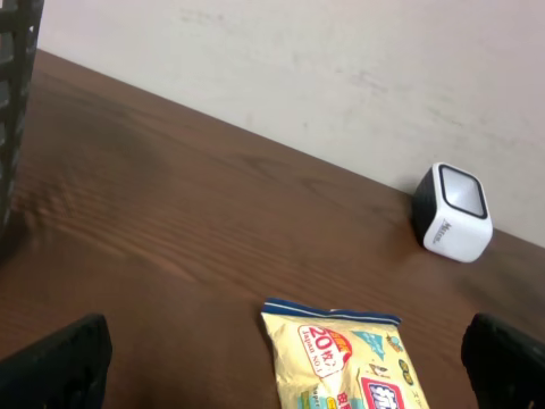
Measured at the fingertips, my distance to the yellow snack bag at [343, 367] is 18.1 centimetres.
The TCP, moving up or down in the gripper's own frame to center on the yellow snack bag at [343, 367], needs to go 13.9 centimetres down.
